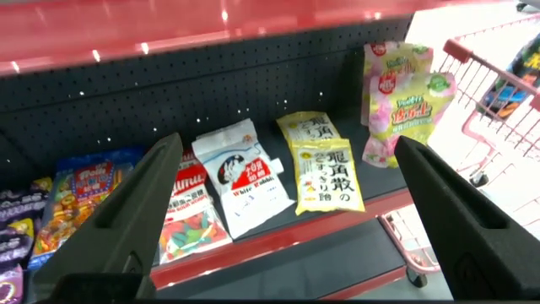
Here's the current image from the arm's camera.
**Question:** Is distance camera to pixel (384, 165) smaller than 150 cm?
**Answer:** yep

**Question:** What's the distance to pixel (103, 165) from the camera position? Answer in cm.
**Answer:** approx. 57.4 cm

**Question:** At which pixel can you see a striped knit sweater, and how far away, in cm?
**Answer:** not in this picture

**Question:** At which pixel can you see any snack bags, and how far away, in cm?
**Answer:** (325, 169), 58.2 cm

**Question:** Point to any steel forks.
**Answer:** not in frame

